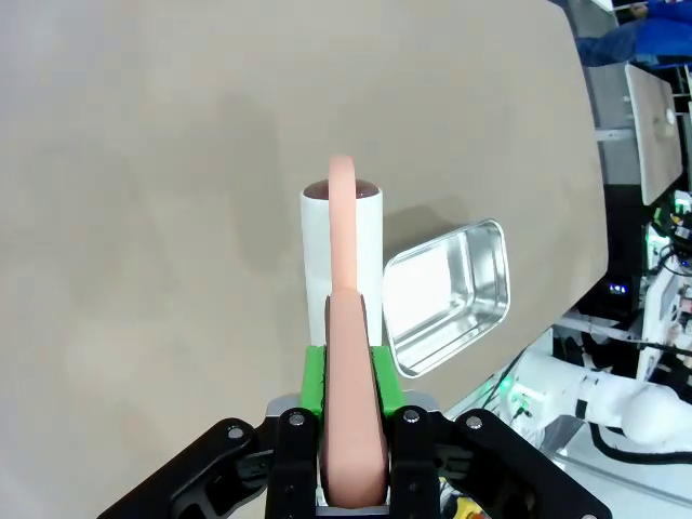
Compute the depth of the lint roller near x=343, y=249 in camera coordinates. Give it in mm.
180 mm
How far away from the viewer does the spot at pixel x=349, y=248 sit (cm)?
18.0 cm
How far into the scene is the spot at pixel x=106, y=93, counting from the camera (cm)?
25.0 cm
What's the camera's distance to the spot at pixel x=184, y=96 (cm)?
28.6 cm
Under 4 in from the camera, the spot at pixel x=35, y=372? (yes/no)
No
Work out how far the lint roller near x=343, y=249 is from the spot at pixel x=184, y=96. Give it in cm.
21.5 cm
